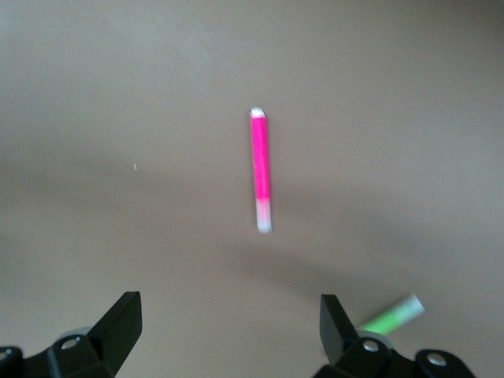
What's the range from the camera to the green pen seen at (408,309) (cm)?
35 centimetres

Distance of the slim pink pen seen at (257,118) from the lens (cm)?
32 centimetres

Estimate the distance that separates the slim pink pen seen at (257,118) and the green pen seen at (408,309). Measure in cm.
28 centimetres

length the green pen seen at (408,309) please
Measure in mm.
66 millimetres

